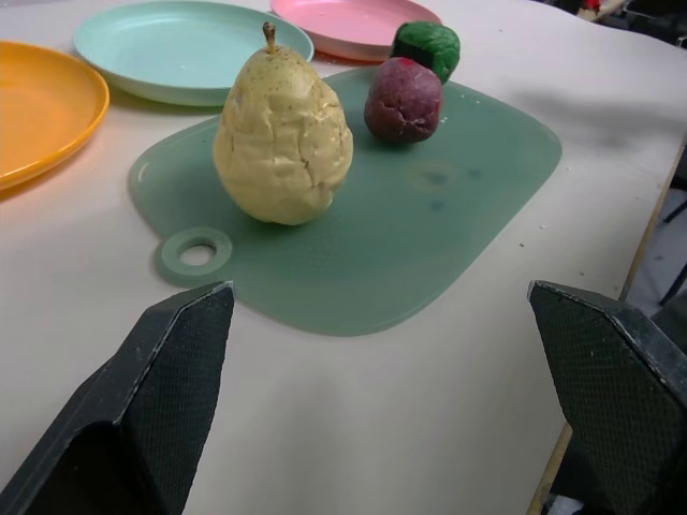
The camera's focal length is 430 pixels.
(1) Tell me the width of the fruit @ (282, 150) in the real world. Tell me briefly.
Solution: roughly 2.5in
